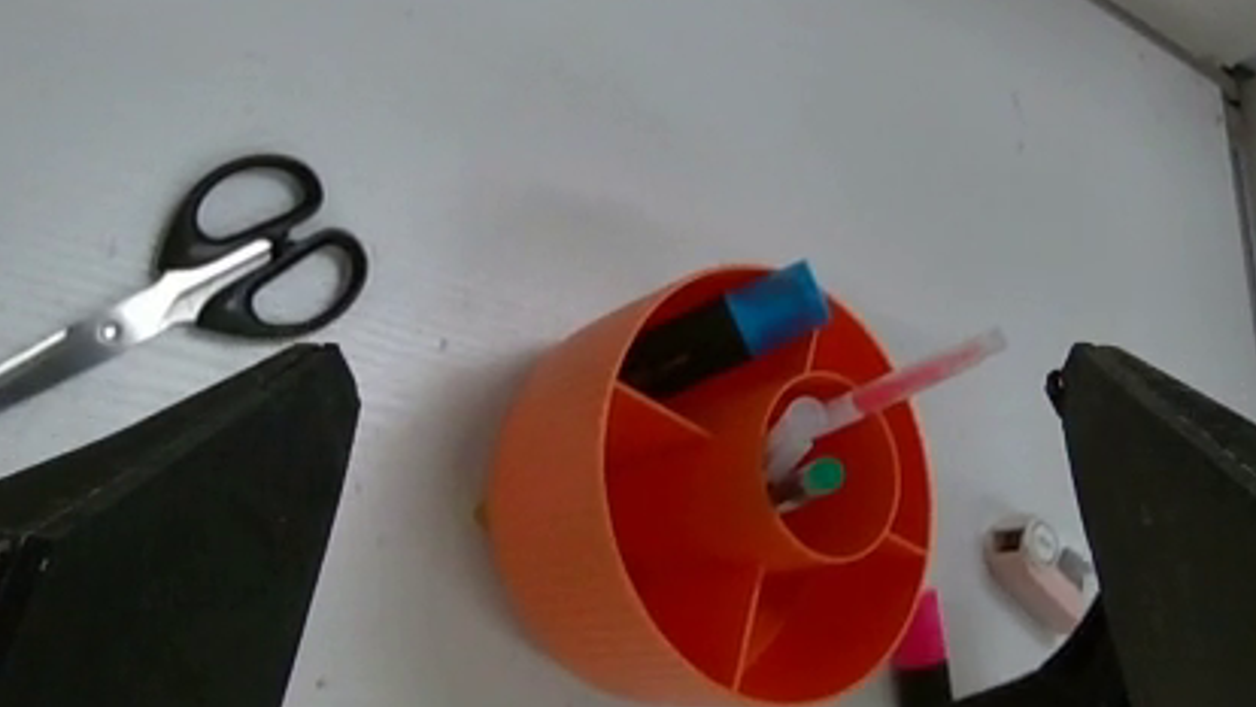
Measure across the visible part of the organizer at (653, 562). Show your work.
Actual size ≈ 15.9 cm
Edges: (511, 597), (914, 420)
Size in the image = √((914 - 511)² + (597 - 420)²) = 440 px
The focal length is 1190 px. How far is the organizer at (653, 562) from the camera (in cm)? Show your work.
Depth = focal length × actual size / size in the image = 1190 × 15.9 / 440 = 43.0 cm
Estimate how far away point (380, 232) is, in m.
0.434
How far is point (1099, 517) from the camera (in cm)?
13.6
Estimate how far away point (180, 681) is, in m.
0.105
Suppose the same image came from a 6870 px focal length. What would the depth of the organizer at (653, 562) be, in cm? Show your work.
Depth = focal length × actual size / size in the image = 6870 × 15.9 / 440 = 248.3 cm
